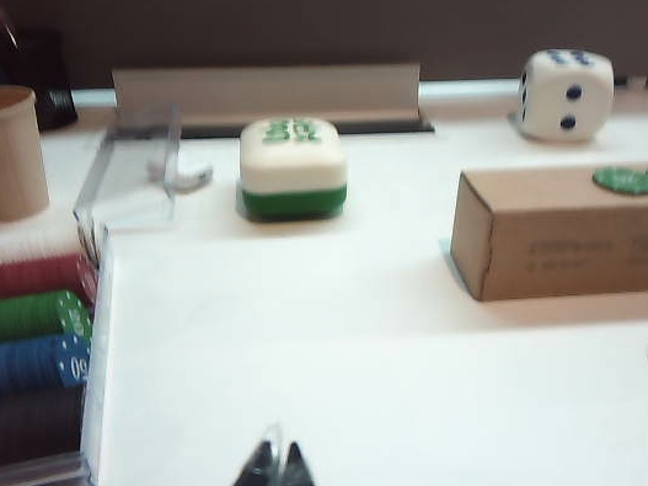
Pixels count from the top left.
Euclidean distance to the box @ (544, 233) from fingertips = 29.1 cm
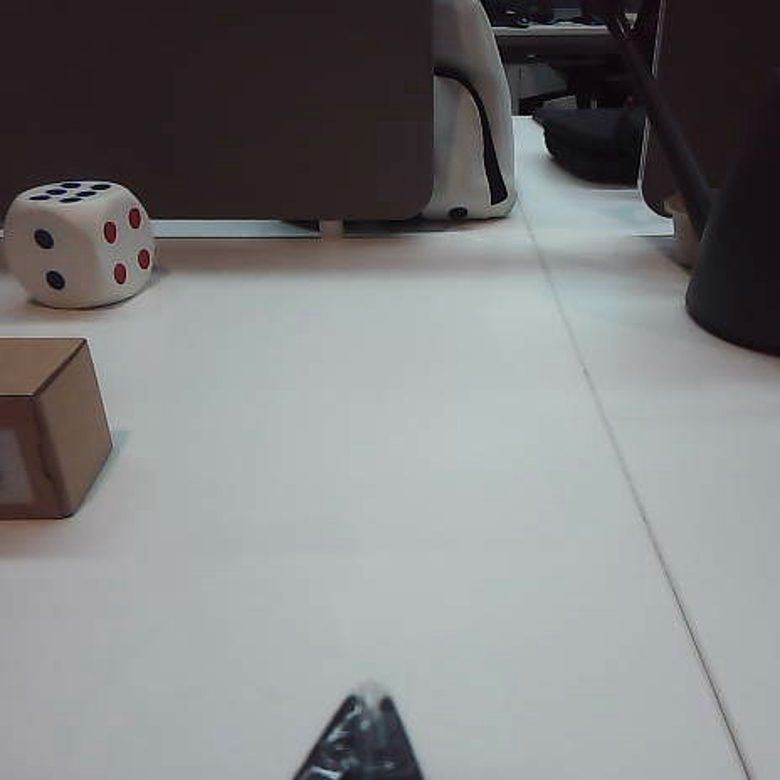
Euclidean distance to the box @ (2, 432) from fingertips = 31.4 cm
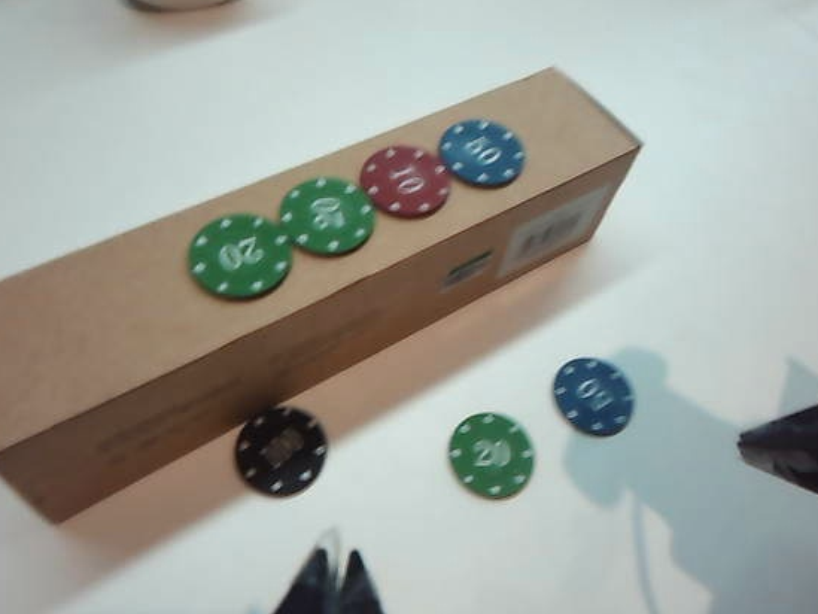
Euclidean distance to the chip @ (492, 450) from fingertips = 20.9 cm
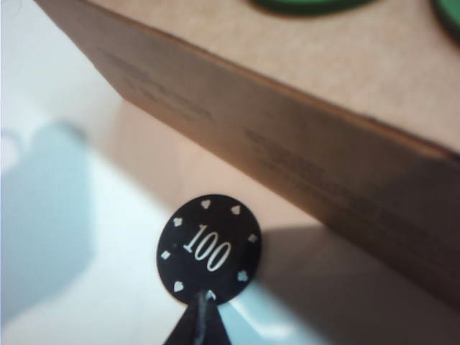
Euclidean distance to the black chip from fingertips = 1.9 cm
